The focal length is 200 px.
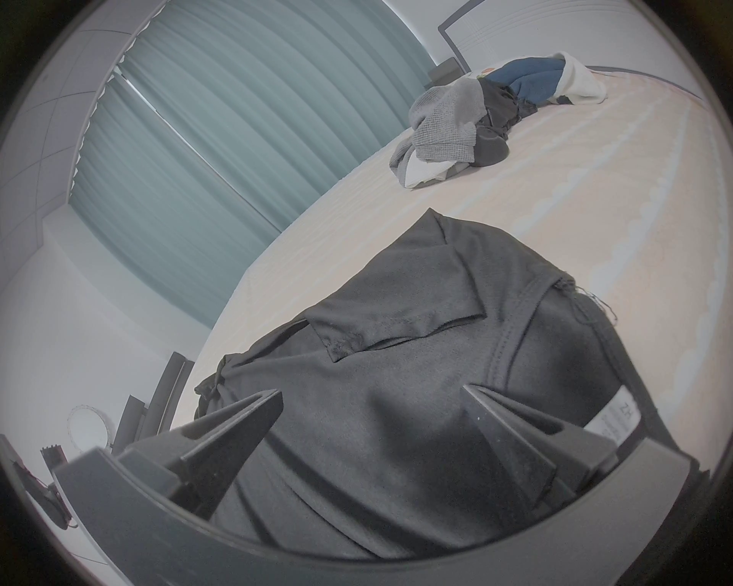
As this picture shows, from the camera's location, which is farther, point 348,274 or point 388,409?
point 348,274

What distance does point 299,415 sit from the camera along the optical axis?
0.154 m

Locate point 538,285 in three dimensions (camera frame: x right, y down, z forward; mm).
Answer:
(105, -5, 96)

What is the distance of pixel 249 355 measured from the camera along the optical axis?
285 mm

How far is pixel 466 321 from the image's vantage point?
11.4cm

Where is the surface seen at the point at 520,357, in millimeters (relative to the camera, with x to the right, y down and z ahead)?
(80, 33, 83)

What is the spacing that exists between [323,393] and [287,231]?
1026 mm

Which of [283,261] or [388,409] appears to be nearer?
[388,409]

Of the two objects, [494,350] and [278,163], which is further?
[278,163]

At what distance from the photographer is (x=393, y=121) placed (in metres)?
1.073

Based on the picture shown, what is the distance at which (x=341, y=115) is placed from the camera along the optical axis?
40.01 inches

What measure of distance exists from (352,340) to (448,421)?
10.1 centimetres

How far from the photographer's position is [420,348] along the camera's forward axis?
0.125 metres

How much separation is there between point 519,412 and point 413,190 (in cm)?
31.4

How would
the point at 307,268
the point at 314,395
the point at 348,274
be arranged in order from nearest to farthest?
the point at 314,395 < the point at 348,274 < the point at 307,268

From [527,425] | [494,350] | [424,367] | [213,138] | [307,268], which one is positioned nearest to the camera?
[527,425]

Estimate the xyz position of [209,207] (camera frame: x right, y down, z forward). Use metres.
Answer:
(-1.219, -0.670, 1.204)

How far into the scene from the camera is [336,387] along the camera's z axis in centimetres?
15.0

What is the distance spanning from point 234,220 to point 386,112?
1.360 m

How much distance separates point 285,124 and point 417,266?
1479 mm

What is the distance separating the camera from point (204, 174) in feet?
3.443

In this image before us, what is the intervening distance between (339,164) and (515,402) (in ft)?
4.960

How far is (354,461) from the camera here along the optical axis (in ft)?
0.332
